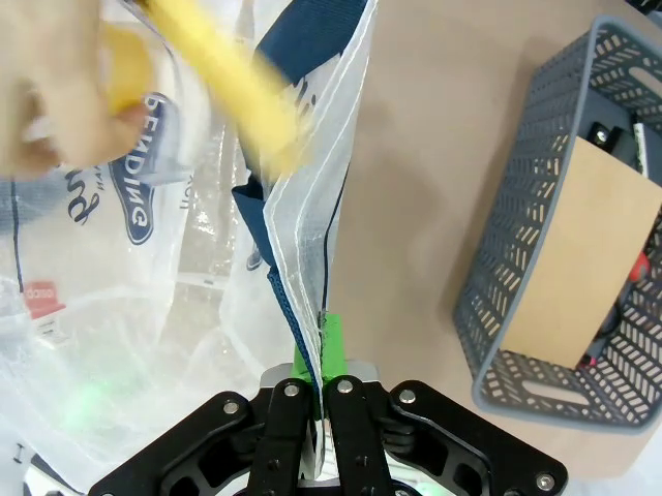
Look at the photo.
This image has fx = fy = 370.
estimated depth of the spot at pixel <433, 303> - 36.0 centimetres
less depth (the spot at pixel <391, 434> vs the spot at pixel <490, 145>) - the spot at pixel <391, 434>
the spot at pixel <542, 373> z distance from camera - 31.4 centimetres
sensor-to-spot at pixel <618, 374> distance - 30.9 centimetres
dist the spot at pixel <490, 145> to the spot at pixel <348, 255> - 17.6 centimetres
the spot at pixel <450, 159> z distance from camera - 33.2 centimetres
